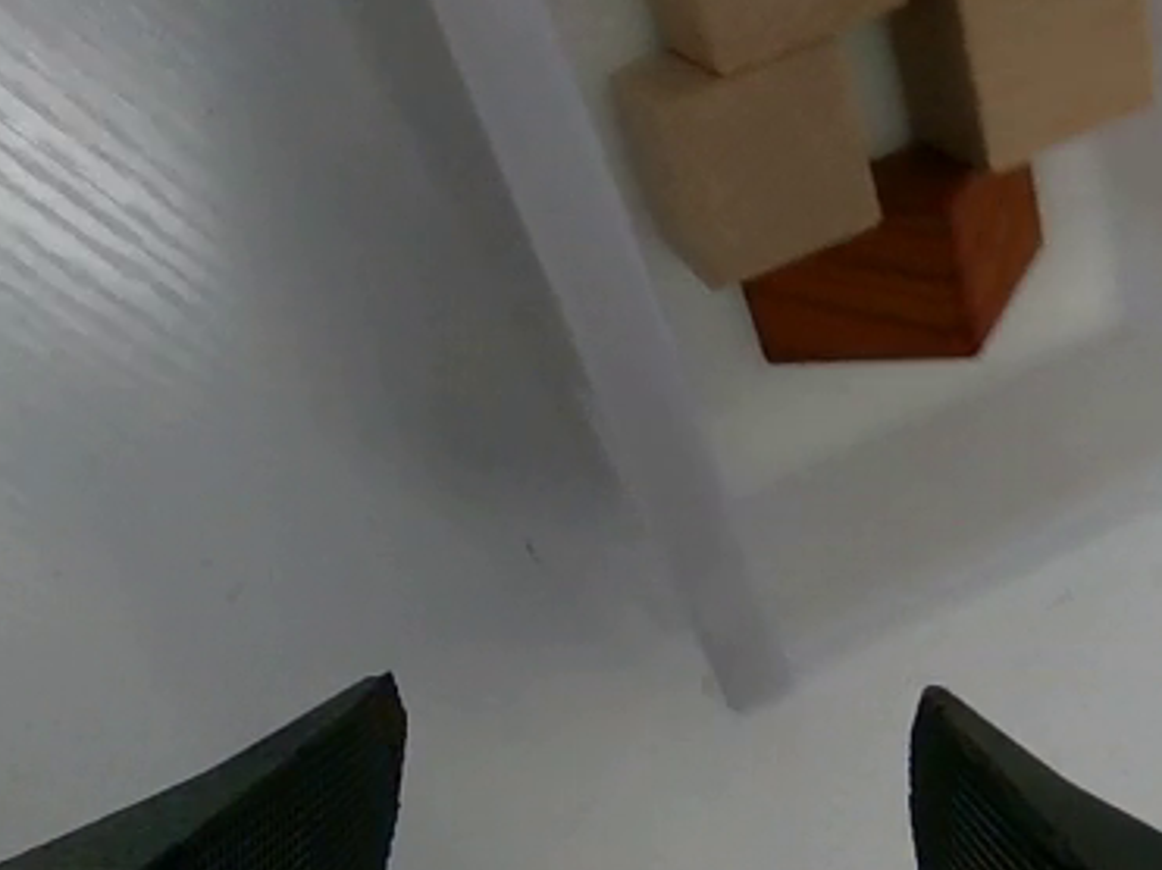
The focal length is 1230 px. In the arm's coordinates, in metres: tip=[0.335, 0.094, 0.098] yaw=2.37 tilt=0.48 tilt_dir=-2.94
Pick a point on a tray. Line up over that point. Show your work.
Tray: pixel (593, 358)
Spot straight below the gripper: (532, 423)
Gap right in the image: about 0.011 m
Gap up in the image: about 0.011 m
Image right, in the arm's axes = (cos(yaw), sin(yaw)) = (cos(2.37), sin(2.37)) = (-0.717, 0.697)
Image up, in the arm's axes = (-sin(yaw), cos(yaw)) = (-0.697, -0.717)
Move = gap right * image right + gap up * image up = 0.011 * (-0.717, 0.697) + 0.011 * (-0.697, -0.717) = (-0.016, 0.000) m
Goal = tip + move = (0.335, 0.094) + (-0.016, 0.000) = (0.319, 0.094) m
Distance to move = sqrt((-0.016)^2 + 0.000^2) = 0.016 m
Lined up before the move (within 0.02 m)? 0.016 < 0.02, so yes
